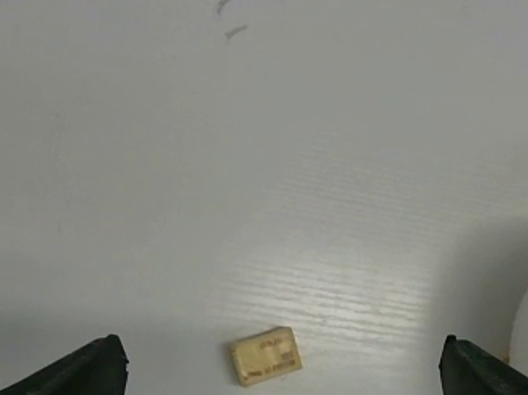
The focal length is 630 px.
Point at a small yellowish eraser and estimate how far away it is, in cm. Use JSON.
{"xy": [265, 355], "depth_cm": 31.4}
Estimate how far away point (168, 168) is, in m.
0.32
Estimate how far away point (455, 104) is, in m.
0.36
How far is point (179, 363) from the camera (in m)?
0.31
